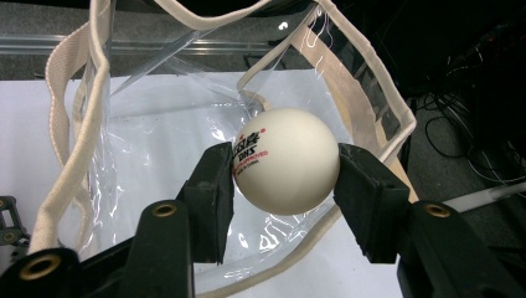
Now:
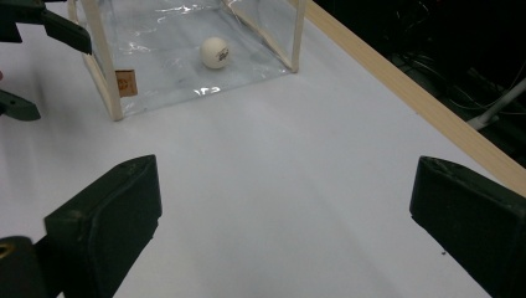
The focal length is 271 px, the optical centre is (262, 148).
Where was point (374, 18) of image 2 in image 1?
[422, 55]
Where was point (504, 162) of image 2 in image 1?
out of view
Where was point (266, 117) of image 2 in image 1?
out of view
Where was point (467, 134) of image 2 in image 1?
out of view
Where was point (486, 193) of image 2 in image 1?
on the gripper
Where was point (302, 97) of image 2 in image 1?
[313, 280]
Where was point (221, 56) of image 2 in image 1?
hidden
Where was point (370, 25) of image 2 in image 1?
[415, 61]
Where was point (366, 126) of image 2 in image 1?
out of view
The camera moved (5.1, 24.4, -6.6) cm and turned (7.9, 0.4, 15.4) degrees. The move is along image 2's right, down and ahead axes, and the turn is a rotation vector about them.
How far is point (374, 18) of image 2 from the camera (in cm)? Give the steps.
Match in image 1: (422, 55)
Lens distortion: small
Without the rotation = (422, 55) rotated by (-7.9, -0.4, -15.4) degrees = (388, 59)
Parallax in y = 59 - 18 = 41 px
Pixels from centre = 59 - 148 = -89 px
Depth = (focal length × move down - pixels from centre × move ahead) / parallax = (271 × 24.4 - (-89) × (-6.6)) / 41 = (6612.4 - 587.4) / 41 = 6025 / 41 = 147.0 cm
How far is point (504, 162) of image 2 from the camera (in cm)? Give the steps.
Match in image 1: out of view, so can't triangulate
Depth ≈ 36.7 cm
